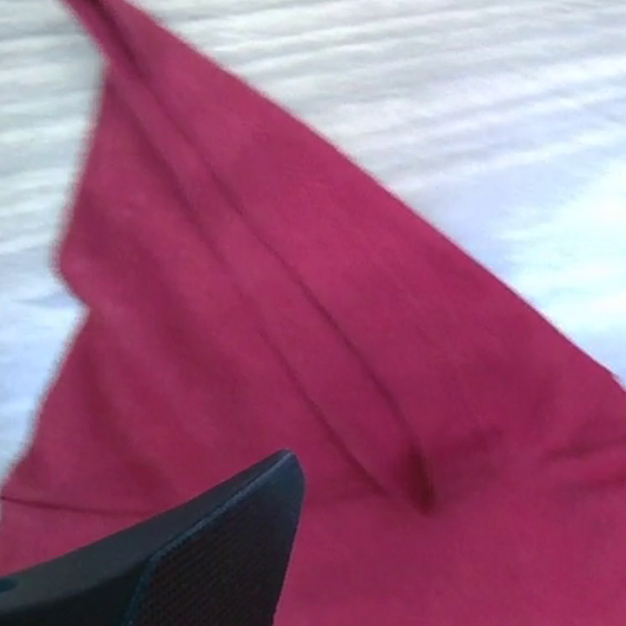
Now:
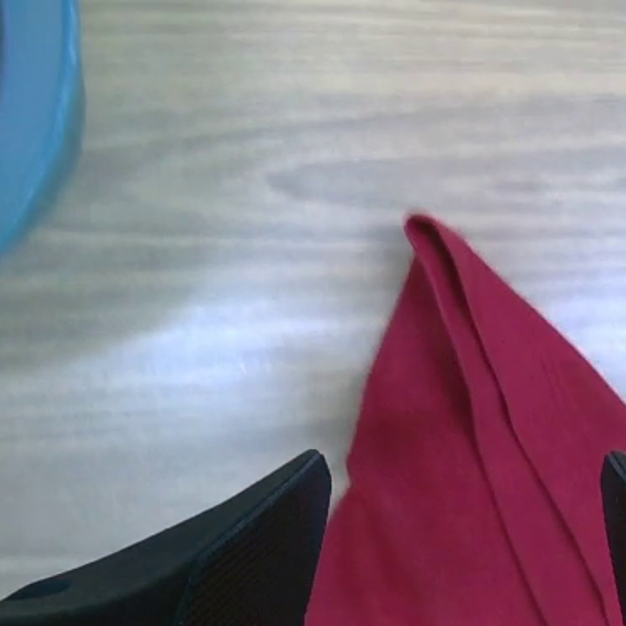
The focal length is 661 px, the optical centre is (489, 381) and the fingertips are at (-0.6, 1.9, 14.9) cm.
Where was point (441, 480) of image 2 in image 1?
[181, 289]
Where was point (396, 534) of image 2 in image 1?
[137, 351]
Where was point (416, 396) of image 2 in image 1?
[136, 201]
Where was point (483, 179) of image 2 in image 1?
out of view
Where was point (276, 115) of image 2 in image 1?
out of view
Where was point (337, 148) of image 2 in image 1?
out of view
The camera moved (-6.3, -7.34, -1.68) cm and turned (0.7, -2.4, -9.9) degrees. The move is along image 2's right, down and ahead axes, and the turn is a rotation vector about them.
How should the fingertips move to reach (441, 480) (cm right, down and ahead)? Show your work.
Same point in image 1: (181, 289)
Lens distortion: small
Without the rotation = (181, 289) rotated by (-0.7, 2.4, 9.9) degrees = (234, 251)
Parallax in y = 251 - 480 = -229 px
Pixels from centre = 251 - 381 = -130 px
Depth = (focal length * move down - pixels from centre * move ahead) / parallax = (661 * (-7.34) - (-130) * (-1.68)) / (-229) = (-4851.74 - 218.4) / (-229) = -5070.14 / (-229) = 22.1 cm
Right of the camera = (x - centre x) * depth / focal length = (441 - 489) * 22.1 / 661 = -1.6 cm
Down from the camera = (y - centre y) * depth / focal length = (480 - 381) * 22.1 / 661 = 3.3 cm
From the fingertips = (right, down, depth) - fingertips = (-1.6, 3.3, 22.1) - (-0.6, 1.9, 14.9) = (-1.0, 1.4, 7.2) cm
Between the fingers? no
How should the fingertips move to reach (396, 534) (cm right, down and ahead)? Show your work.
Same point in image 1: (137, 351)
Lens distortion: small
Without the rotation = (137, 351) rotated by (-0.7, 2.4, 9.9) degrees = (181, 303)
Parallax in y = 303 - 534 = -231 px
Pixels from centre = 303 - 381 = -78 px
Depth = (focal length * move down - pixels from centre * move ahead) / parallax = (661 * (-7.34) - (-78) * (-1.68)) / (-231) = (-4851.74 - 131.04) / (-231) = -4982.78 / (-231) = 21.6 cm
Right of the camera = (x - centre x) * depth / focal length = (396 - 489) * 21.6 / 661 = -3.0 cm
Down from the camera = (y - centre y) * depth / focal length = (534 - 381) * 21.6 / 661 = 5.0 cm
From the fingertips = (right, down, depth) - fingertips = (-3.0, 5.0, 21.6) - (-0.6, 1.9, 14.9) = (-2.4, 3.1, 6.7) cm
Between the fingers? no
